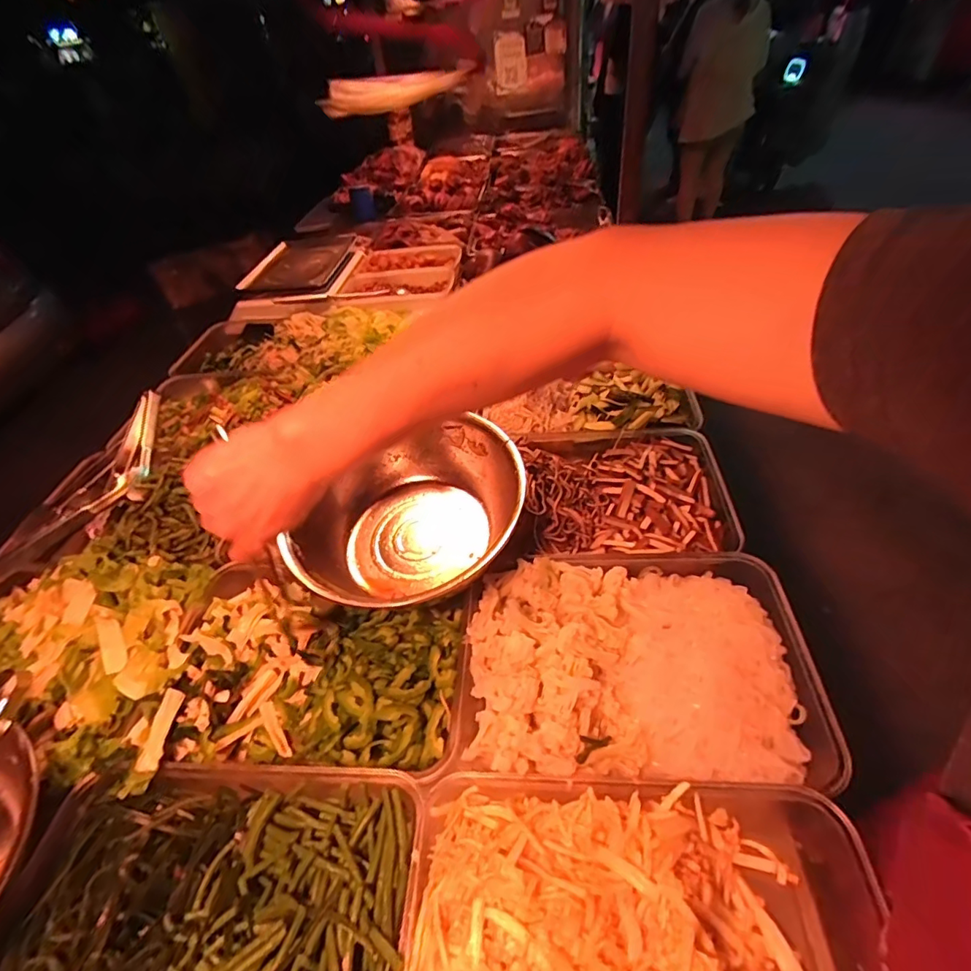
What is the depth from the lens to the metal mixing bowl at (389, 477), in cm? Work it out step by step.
Edge pixels: (292, 575), (520, 453)
Actual size parallel to the image plane: about 31.5 cm
Size in pixels = sqrt((520 - 292)^2 + (575 - 453)^2) = 259 px
Focal length: about 510 px
Distance from the camera = focal length * actual size / size in pixels = 510 * 31.5 / 259 = 62.0 cm
